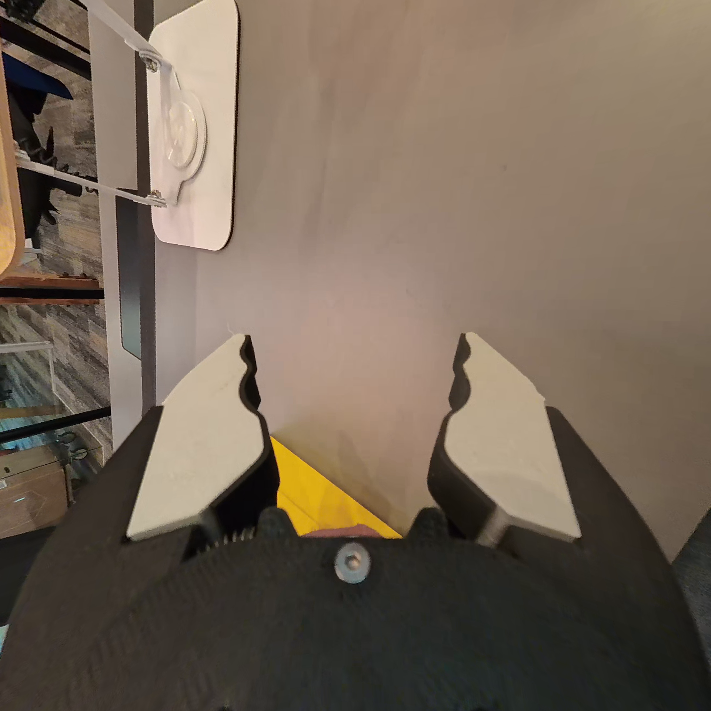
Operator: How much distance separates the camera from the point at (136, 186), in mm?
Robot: 417 mm
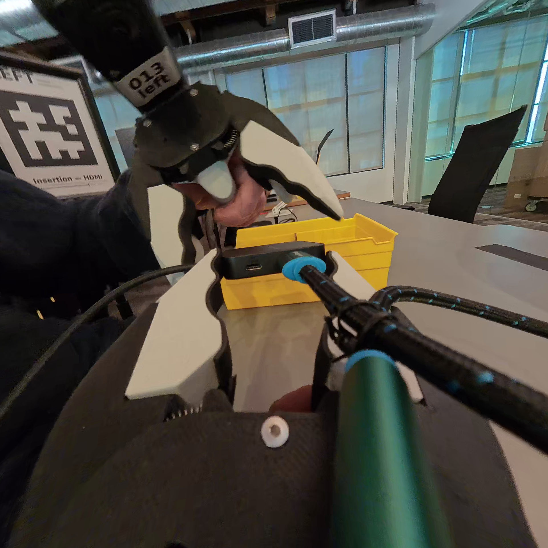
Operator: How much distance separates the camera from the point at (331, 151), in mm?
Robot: 4765 mm
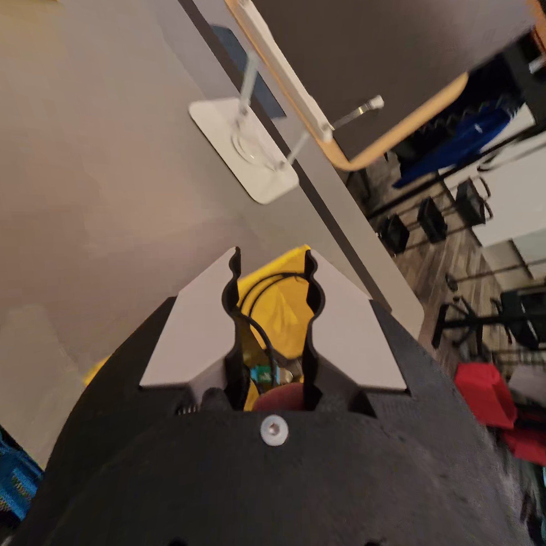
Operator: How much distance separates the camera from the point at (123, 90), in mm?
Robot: 365 mm
